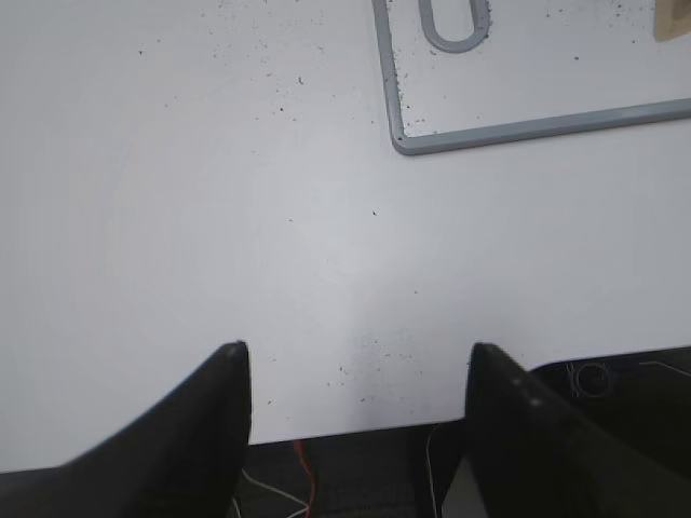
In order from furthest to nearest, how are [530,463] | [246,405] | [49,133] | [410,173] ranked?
[49,133], [410,173], [246,405], [530,463]

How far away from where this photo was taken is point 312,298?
309 millimetres

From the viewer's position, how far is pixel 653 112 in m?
0.304

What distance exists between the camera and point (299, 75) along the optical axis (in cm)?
33.2

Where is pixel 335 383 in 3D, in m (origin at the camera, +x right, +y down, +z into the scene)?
(-0.008, 0.080, 0.300)

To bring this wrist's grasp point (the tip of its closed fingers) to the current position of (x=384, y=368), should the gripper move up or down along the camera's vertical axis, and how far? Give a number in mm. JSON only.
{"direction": "down", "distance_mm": 38}

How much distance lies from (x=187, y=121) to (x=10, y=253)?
0.135 m

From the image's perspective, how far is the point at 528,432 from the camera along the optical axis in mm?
87

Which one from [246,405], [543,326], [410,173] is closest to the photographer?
[246,405]

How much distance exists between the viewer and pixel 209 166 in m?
0.328

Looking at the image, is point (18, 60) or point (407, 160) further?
point (18, 60)

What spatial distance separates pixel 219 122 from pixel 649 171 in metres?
0.256

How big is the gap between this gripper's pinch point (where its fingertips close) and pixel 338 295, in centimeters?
18.8

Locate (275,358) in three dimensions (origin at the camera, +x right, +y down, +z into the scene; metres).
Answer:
(-0.042, 0.067, 0.305)

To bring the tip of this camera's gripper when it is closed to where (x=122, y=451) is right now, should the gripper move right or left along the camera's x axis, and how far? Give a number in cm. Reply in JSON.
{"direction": "left", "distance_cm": 3.4}

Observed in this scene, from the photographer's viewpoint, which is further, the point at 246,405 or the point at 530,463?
the point at 246,405

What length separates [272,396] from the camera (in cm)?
30.2

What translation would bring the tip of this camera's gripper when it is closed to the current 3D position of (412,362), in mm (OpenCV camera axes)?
(34, 35, 178)

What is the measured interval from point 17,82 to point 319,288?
0.240m

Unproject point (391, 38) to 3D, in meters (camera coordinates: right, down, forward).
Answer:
(0.026, -0.126, 0.327)

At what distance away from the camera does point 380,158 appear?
1.049 ft

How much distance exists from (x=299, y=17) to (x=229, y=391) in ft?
0.957

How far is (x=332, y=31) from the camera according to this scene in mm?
335

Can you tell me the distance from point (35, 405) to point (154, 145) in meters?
0.169

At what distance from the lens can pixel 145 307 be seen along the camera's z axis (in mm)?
317

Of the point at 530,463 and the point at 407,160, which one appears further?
the point at 407,160

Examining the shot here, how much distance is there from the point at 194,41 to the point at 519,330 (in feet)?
0.876
